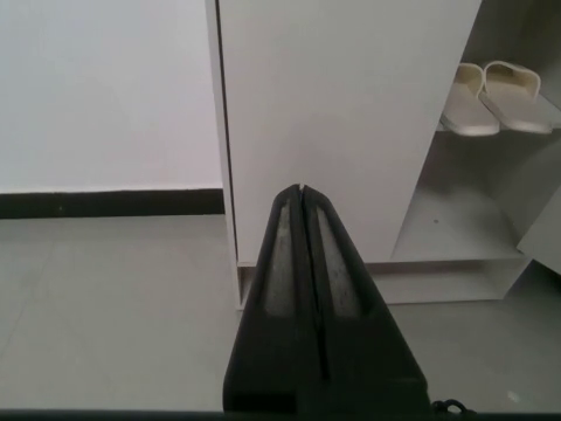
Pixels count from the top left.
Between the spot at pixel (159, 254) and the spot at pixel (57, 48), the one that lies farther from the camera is the spot at pixel (159, 254).
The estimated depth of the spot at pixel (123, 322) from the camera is 65.0 cm.
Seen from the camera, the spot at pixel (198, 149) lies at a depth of 72.3 cm.
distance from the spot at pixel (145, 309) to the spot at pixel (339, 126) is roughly 47.7 cm
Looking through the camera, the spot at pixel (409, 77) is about 37.8 cm away.
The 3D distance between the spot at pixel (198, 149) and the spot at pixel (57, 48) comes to 27.0 cm.
